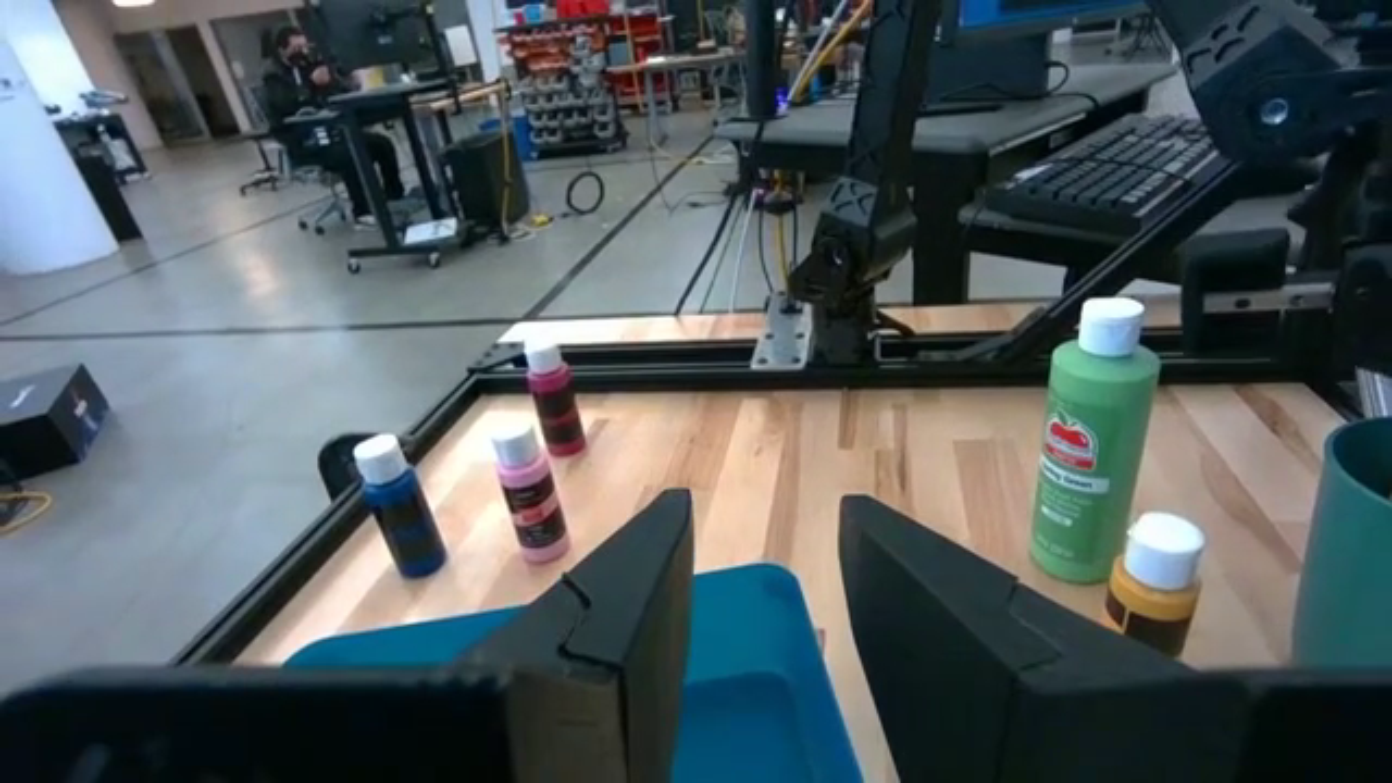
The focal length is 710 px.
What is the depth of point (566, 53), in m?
5.146
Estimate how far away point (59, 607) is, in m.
1.851
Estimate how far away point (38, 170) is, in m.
4.396
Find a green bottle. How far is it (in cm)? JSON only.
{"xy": [1103, 370], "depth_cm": 34.6}
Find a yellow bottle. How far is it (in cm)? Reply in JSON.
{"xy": [1153, 586], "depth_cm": 29.8}
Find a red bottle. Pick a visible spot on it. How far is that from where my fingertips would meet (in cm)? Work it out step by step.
Where the fingertips would meet: pixel (767, 521), depth ~ 11.0 cm
Red bottle: pixel (549, 370), depth ~ 56.2 cm
Ahead = object depth - fingertip depth = 56.2 - 11.0 = 45.2 cm
Right of the fingertips ~ -13.2 cm
Down from the fingertips ~ -4.1 cm
Total distance = sqrt(ahead**2 + right**2 + down**2) = sqrt(45.2**2 + (-13.2)**2 + (-4.1)**2) = 47.3 cm
